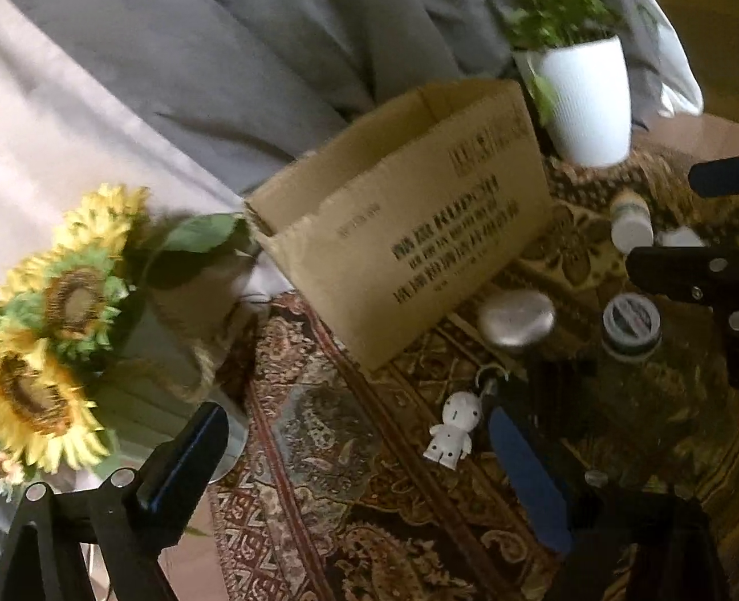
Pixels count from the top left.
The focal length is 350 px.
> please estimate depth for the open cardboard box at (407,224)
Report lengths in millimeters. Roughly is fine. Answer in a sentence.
Along the camera's viewing axis, the open cardboard box at (407,224) is 231mm out.
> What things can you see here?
Sunflowers, a box, a potted plant, a white figure, small containers, patterned cloth
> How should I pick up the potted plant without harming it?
Grip the pot around its sides and keep it upright, without squeezing the leaves.
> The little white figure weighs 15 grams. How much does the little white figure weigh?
15 grams
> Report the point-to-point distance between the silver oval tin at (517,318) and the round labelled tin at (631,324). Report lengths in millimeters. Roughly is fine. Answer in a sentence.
distance from the silver oval tin at (517,318) to the round labelled tin at (631,324) is roughly 83mm
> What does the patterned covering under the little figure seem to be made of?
Woven fabric
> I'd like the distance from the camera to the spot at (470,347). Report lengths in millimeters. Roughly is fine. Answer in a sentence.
From the viewpoint of this photo, the spot at (470,347) is 262mm away.
